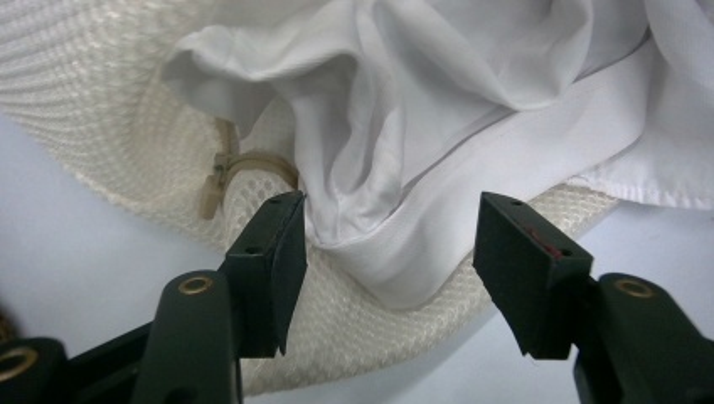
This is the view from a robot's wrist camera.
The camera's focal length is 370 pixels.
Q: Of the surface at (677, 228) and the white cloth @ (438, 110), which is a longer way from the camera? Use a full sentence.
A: Measured from the camera, the farther of the surface at (677, 228) and the white cloth @ (438, 110) is the surface at (677, 228).
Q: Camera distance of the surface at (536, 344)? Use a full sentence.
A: In this image, the depth of the surface at (536, 344) is roughly 6.6 cm.
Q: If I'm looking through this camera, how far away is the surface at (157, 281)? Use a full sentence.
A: In camera coordinates, the surface at (157, 281) has a depth of 15.4 cm.
